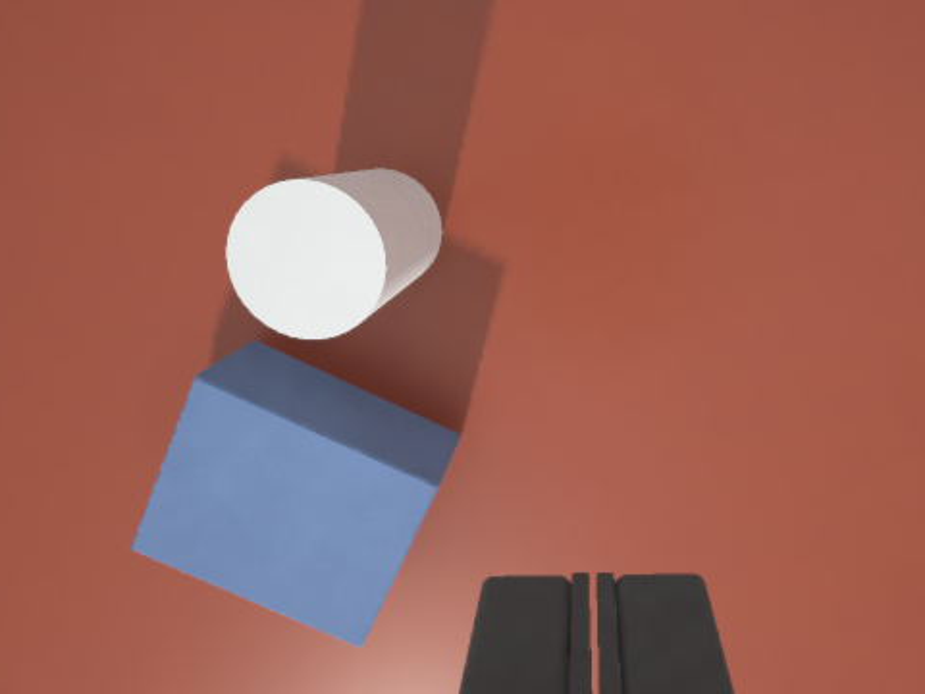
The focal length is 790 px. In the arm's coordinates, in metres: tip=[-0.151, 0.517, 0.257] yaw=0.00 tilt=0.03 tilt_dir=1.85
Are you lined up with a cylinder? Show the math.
Cylinder: at (330, 249)
Spot straight below the gripper: (591, 324)
Gap right in the image: about -0.064 m
Gap up in the image: about 0.038 m
Image right, in the arm's axes = (cos(yaw), sin(yaw)) = (cos(0.00), sin(0.00)) = (1.000, 0.000)
Image up, in the arm's axes = (-sin(yaw), cos(yaw)) = (0.000, 1.000)
Move = gap right * image right + gap up * image up = -0.064 * (1.000, 0.000) + 0.038 * (0.000, 1.000) = (-0.064, 0.038) m
Target = tip + move = (-0.151, 0.517) + (-0.064, 0.038) = (-0.215, 0.555) m
Length of the move = sqrt((-0.064)^2 + 0.038^2) = 0.074 m
Lined up (within 0.02 m)? 0.074 >= 0.02, so no
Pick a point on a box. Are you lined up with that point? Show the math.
Box: at (293, 490)
Spot straight below the gripper: (591, 324)
Gap right in the image: about -0.094 m
Gap up in the image: about -0.041 m
Image right, in the arm's axes = (cos(yaw), sin(yaw)) = (cos(0.00), sin(0.00)) = (1.000, 0.000)
Image up, in the arm's axes = (-sin(yaw), cos(yaw)) = (0.000, 1.000)
Move = gap right * image right + gap up * image up = -0.094 * (1.000, 0.000) + (-0.041) * (0.000, 1.000) = (-0.094, -0.041) m
Target = tip + move = (-0.151, 0.517) + (-0.094, -0.041) = (-0.245, 0.476) m
Length of the move = sqrt((-0.094)^2 + (-0.041)^2) = 0.103 m
Lined up (within 0.02 m)? 0.103 >= 0.02, so no
